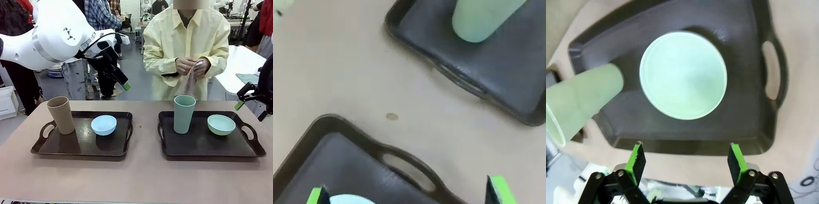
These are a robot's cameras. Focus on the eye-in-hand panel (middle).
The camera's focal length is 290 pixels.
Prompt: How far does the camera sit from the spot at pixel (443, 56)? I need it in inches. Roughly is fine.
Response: 17 in

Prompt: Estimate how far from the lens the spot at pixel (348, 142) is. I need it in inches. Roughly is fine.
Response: 15 in

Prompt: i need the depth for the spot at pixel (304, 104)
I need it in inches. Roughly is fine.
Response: 16 in

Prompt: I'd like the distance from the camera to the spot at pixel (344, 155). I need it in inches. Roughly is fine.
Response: 15 in

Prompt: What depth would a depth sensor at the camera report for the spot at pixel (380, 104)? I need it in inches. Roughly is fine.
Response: 16 in

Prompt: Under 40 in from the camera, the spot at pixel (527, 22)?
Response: yes

